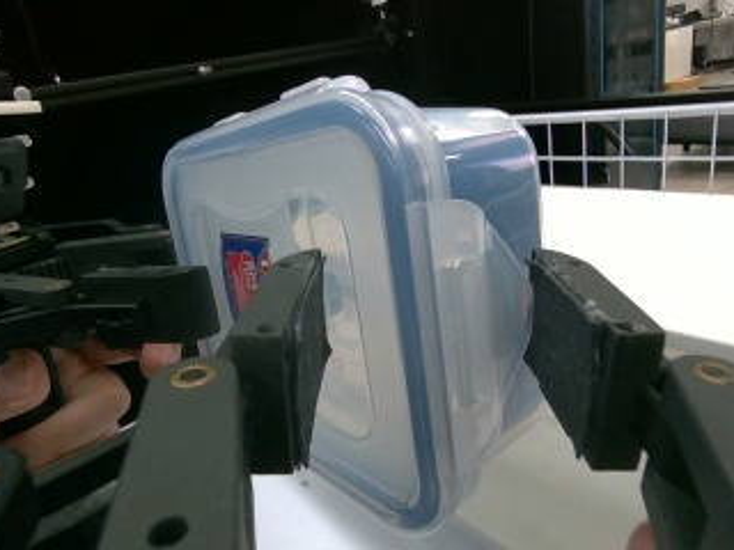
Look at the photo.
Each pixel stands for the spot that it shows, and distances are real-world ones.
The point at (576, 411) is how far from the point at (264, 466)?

~5.1 centimeters

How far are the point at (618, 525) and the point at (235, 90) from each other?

~115.4 centimeters

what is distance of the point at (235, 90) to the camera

~118.0 centimeters

